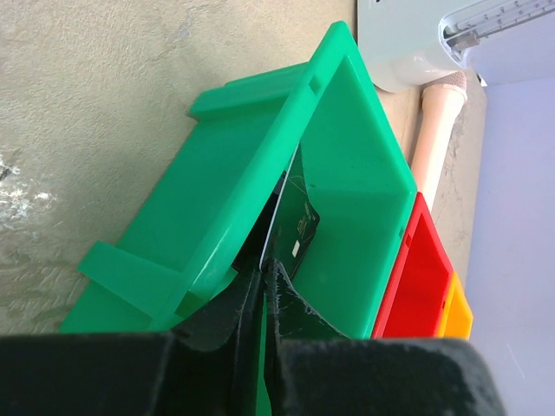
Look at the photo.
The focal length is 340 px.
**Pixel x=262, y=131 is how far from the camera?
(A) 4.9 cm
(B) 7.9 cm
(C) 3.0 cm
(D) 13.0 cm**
(D) 13.0 cm

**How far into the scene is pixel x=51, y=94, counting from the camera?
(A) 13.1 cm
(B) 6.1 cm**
(A) 13.1 cm

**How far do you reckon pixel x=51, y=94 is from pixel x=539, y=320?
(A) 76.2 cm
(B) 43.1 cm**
(A) 76.2 cm

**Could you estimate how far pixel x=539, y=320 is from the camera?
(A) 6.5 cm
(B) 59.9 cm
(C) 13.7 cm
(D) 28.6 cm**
(B) 59.9 cm

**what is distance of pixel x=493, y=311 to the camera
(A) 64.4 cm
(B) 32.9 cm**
(A) 64.4 cm

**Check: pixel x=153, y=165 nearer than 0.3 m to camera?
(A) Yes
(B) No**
(A) Yes

